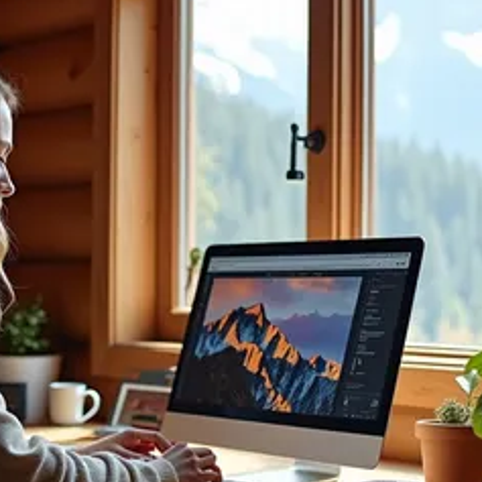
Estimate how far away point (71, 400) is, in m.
3.387
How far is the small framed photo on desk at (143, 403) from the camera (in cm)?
318.6
